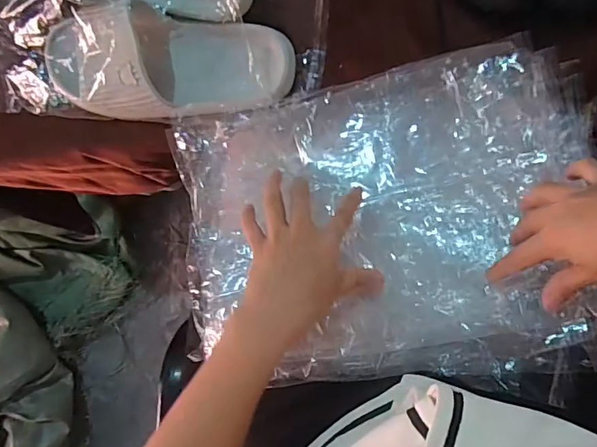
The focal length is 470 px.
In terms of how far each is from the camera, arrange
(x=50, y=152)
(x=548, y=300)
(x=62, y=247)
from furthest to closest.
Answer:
(x=62, y=247) → (x=50, y=152) → (x=548, y=300)

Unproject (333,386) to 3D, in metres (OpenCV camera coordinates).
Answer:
(0.033, 0.151, 0.426)

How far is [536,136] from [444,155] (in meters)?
0.09

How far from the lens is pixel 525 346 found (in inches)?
16.16

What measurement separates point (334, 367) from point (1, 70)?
0.52 metres

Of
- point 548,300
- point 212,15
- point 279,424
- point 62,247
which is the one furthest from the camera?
point 62,247

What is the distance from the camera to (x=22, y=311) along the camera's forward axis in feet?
3.51

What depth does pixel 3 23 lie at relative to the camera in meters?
0.53

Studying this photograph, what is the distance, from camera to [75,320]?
1.10m

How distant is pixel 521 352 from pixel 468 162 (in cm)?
19.9

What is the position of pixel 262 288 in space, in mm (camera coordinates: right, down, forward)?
(-29, 54, 385)

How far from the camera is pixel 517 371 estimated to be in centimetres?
40.5

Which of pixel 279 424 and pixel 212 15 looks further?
pixel 212 15

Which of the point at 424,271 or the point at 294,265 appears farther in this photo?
the point at 424,271

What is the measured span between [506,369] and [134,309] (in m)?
0.92

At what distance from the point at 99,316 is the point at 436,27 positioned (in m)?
0.95

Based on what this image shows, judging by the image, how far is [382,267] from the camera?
1.549 ft

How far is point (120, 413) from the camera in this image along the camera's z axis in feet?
3.66

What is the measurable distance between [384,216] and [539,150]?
16.5 cm

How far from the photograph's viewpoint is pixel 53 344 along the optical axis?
3.583 ft

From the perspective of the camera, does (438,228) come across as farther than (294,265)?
Yes

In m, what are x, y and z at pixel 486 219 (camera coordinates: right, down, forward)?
(0.191, -0.004, 0.468)

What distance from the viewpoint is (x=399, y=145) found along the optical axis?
1.685 feet
